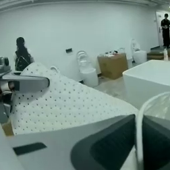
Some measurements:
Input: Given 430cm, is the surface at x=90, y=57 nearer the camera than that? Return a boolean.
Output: True
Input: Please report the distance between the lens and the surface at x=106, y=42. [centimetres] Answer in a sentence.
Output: From the lens, the surface at x=106, y=42 is about 344cm away.
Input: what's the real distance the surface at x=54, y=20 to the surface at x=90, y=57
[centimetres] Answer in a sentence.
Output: The distance of the surface at x=54, y=20 from the surface at x=90, y=57 is about 158cm.
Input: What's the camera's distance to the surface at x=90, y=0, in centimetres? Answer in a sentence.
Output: The surface at x=90, y=0 sits 278cm from the camera.
